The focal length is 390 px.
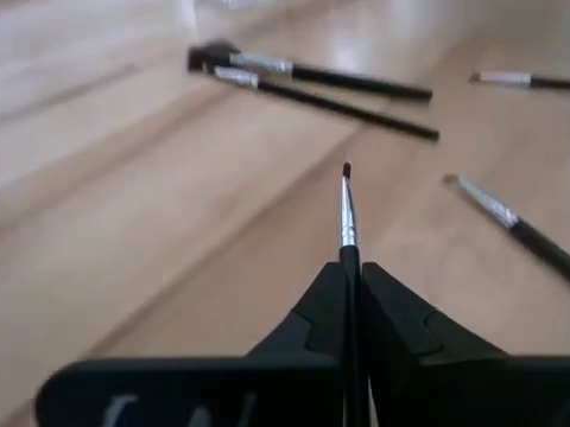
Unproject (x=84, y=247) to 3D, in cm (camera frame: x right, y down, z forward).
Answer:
(-7.3, 1.2, 14.6)

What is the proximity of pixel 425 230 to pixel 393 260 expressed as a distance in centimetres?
2.1

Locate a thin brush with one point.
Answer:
(347, 220)

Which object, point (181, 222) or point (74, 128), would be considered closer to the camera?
point (181, 222)

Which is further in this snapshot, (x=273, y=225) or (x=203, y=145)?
(x=203, y=145)

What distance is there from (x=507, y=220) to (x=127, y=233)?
0.495 ft

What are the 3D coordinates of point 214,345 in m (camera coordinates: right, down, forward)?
(-0.021, 0.040, 0.118)

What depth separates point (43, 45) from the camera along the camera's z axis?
26.7 cm

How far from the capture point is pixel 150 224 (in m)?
0.154

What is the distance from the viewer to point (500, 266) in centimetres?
13.5

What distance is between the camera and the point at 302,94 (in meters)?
0.216

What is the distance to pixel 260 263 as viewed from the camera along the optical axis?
0.457 feet

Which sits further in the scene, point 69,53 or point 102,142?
point 69,53

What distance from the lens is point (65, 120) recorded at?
0.205 metres

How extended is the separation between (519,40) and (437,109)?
13.4cm

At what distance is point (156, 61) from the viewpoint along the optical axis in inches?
9.88

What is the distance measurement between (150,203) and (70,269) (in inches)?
1.49

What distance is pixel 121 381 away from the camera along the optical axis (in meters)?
0.035
